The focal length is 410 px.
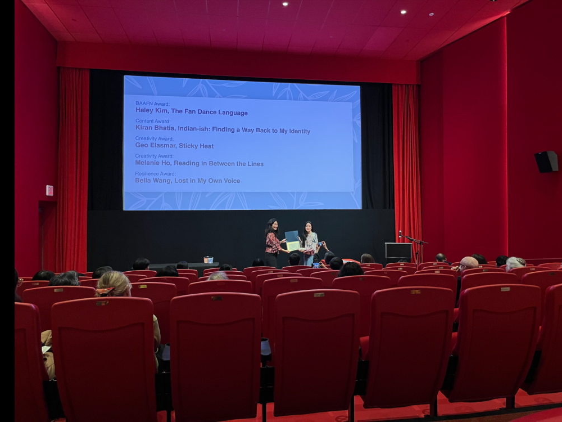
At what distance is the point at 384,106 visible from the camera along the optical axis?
10.4m

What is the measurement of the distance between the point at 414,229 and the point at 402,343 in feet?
28.9

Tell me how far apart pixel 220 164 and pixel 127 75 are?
2.85 m

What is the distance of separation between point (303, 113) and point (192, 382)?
27.8ft

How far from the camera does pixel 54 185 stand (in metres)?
9.23

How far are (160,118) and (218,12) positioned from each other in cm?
259

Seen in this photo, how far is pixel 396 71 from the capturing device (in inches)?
401

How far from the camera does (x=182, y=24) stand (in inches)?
329

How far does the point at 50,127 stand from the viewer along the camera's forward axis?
8.90 m

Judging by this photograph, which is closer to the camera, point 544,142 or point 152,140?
point 544,142

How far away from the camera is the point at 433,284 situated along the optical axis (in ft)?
9.95

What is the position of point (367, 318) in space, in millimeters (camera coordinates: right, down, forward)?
(634, 786, 3013)

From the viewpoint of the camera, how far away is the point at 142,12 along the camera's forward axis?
25.9 feet

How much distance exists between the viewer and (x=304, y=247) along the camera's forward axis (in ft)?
29.6

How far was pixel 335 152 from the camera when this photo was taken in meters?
9.89

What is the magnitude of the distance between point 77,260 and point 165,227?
197 centimetres

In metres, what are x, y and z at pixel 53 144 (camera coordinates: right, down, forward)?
(-4.89, -1.43, 9.05)

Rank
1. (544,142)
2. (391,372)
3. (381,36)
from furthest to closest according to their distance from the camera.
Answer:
(381,36), (544,142), (391,372)

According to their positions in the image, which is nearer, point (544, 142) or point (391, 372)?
point (391, 372)

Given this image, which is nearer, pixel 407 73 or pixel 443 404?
pixel 443 404

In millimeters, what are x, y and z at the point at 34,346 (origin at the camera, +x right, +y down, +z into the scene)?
(-1067, 586, 1830)

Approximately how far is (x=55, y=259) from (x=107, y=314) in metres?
8.48

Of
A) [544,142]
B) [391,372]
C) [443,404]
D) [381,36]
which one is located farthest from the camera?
[381,36]
